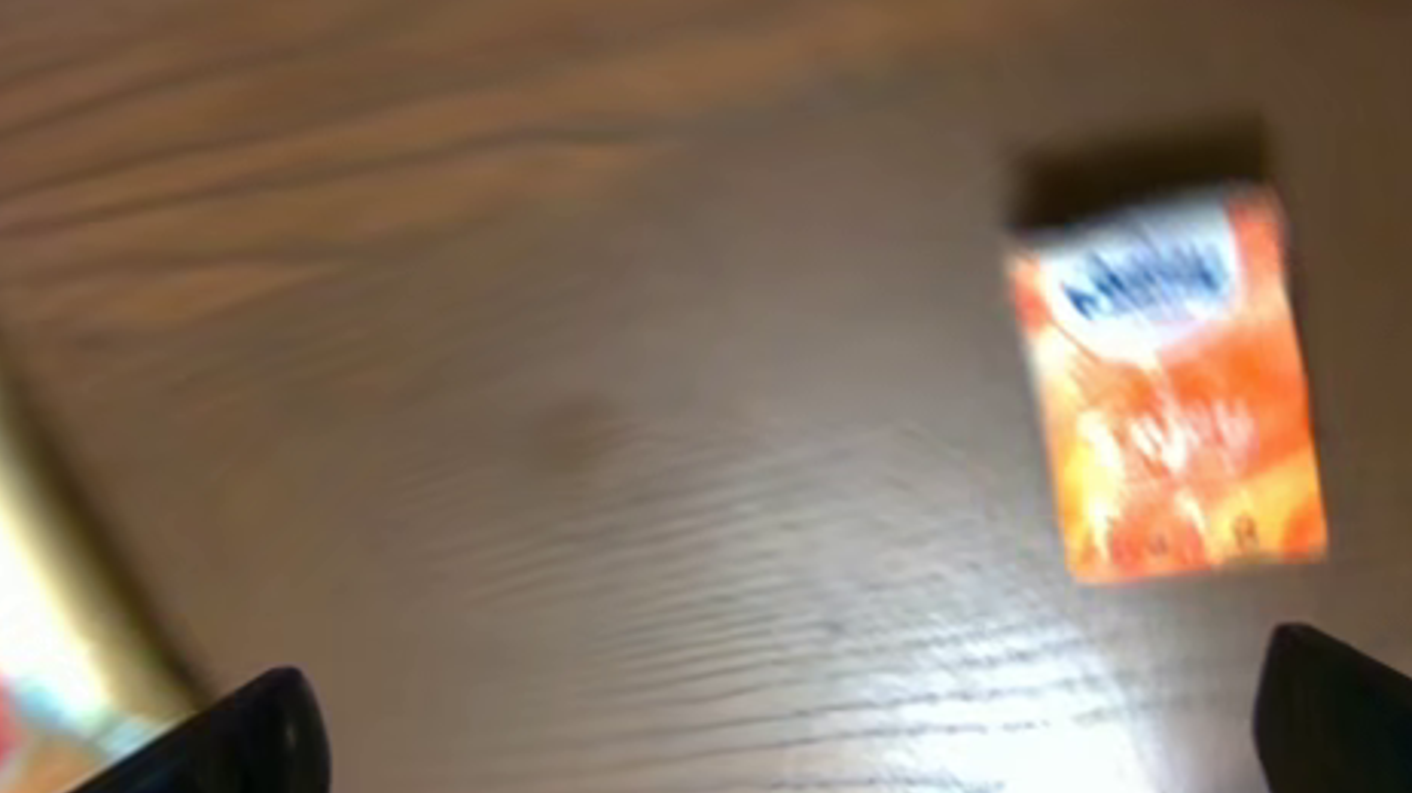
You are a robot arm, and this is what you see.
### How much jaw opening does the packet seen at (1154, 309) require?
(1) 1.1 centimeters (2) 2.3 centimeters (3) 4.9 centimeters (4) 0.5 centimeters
3

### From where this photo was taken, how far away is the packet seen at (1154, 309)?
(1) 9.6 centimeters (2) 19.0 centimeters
2

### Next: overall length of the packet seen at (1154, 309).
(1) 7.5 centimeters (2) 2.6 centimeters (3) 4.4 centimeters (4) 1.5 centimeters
1

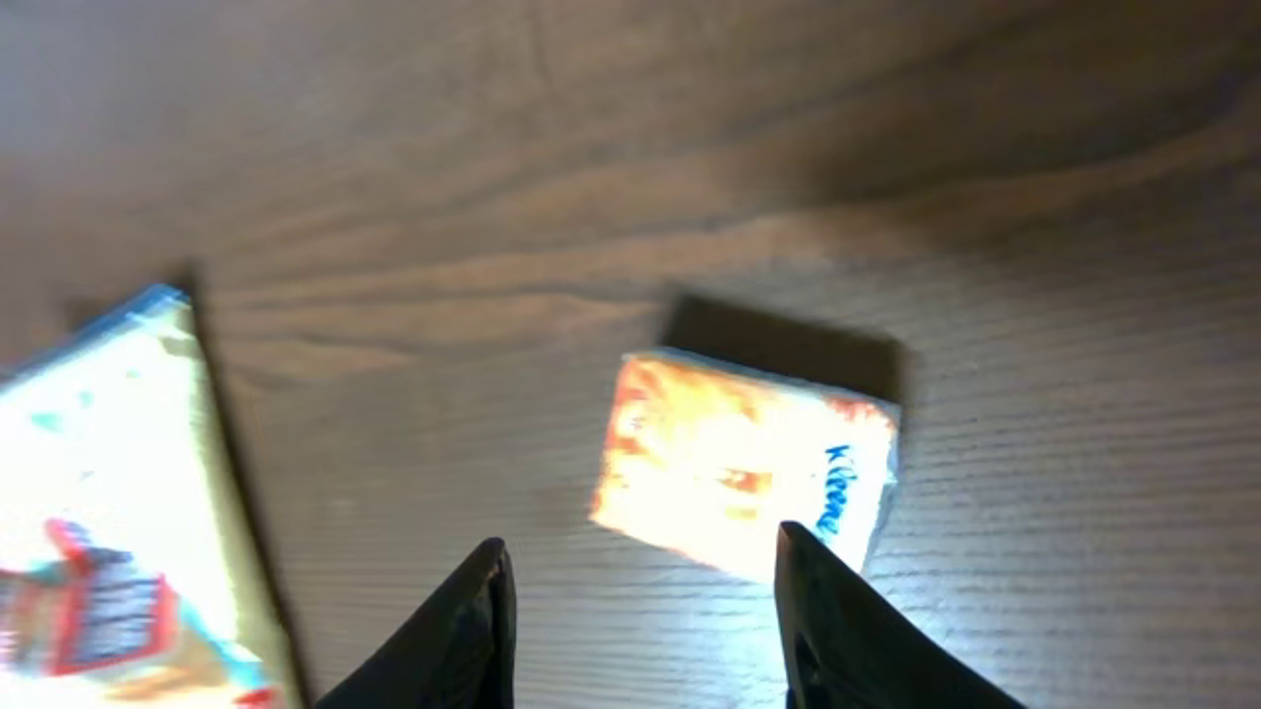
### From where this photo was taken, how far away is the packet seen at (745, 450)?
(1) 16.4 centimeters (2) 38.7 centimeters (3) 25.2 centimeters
1

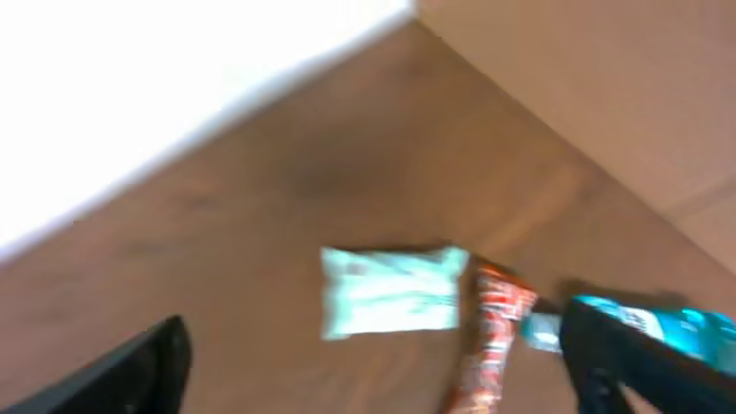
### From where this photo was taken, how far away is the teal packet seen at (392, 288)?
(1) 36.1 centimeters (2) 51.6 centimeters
1

